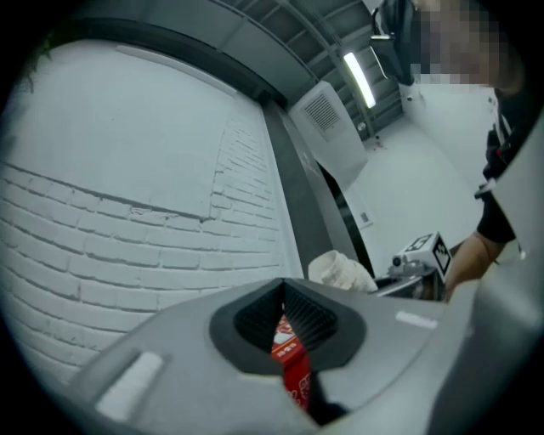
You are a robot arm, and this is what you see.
Prompt: Which of these is closer to the viewer: point (311, 149) or point (325, 110)?
Response: It looks like point (325, 110) is nearer.

Prompt: Estimate depth: point (298, 109). No need to be exact.
Response: 1.5 m, roughly.

Prompt: I'd like to know the distance between point (377, 183) and point (342, 282). No need to be exact.
Response: That's roughly 3.1 m.

Prompt: What's the z-distance of point (377, 183) from the camera? No need to be exact.
Response: The camera is 2.3 m from point (377, 183).

Prompt: How far away does point (267, 99) sit from the point where this was shot? No need to be exact.
Response: It's about 1.6 m away.

Prompt: Please compare point (387, 240) and point (342, 282) and say which is nearer to the camera.
Response: Point (342, 282), it seems.

Prompt: Please give distance of point (311, 149) from point (267, 99). No need to be exact.
Response: That's roughly 1.1 m.

